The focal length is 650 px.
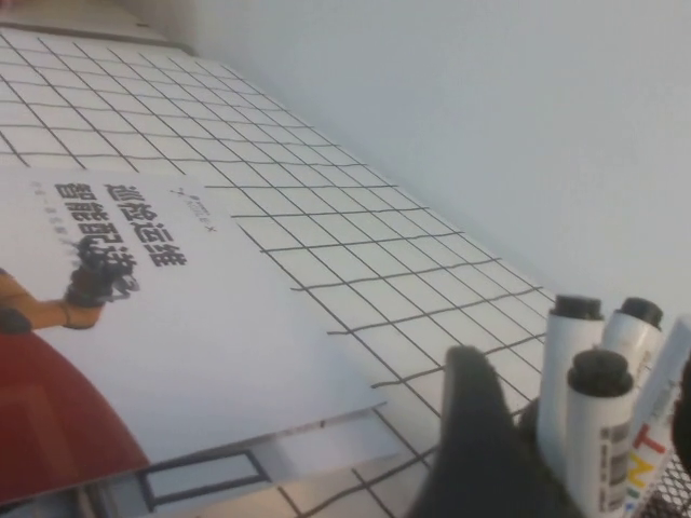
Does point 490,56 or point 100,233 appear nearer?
point 100,233

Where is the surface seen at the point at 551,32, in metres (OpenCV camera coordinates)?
(0.184, -0.201, 0.565)

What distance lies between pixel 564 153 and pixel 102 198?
39.2 cm

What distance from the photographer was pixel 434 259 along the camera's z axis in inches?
22.16

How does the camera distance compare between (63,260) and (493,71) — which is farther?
(493,71)

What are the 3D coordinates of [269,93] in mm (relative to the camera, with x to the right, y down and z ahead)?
(-85, -218, 821)

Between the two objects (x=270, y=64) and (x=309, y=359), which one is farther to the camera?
(x=270, y=64)

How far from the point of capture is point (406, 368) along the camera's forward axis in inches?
15.73

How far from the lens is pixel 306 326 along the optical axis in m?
0.326

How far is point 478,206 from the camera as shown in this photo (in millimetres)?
639

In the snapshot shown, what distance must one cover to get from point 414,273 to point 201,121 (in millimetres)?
284

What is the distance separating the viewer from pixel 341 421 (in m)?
0.275

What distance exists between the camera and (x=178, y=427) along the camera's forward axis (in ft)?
0.794

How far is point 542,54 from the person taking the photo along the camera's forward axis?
57.3 cm

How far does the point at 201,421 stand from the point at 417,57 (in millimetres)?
514

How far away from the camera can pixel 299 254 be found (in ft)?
1.593

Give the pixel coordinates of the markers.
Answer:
(588, 390)

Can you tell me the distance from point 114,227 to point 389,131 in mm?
413
